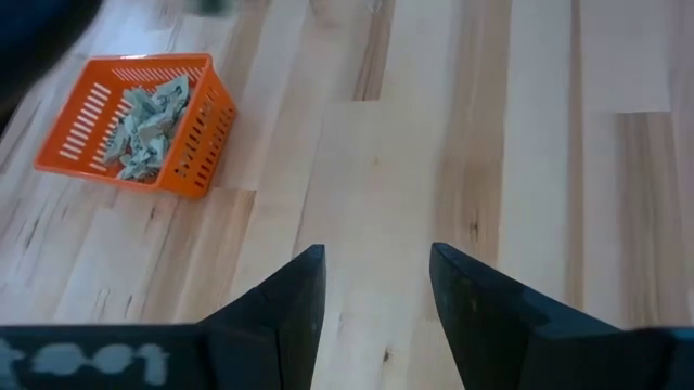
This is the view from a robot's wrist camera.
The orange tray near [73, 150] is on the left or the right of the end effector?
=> left
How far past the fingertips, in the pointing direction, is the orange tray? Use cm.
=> 21.3
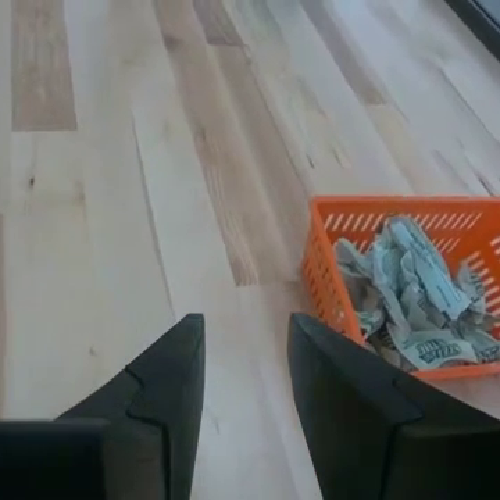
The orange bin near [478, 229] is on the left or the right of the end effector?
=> right
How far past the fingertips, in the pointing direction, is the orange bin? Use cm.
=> 20.3
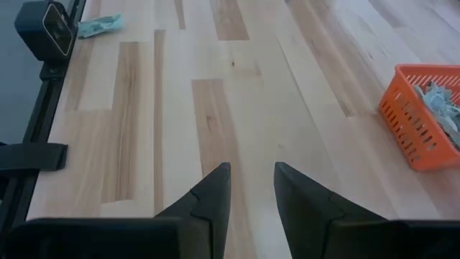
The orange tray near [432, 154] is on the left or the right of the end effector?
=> right
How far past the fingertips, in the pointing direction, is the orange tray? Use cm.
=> 10.2
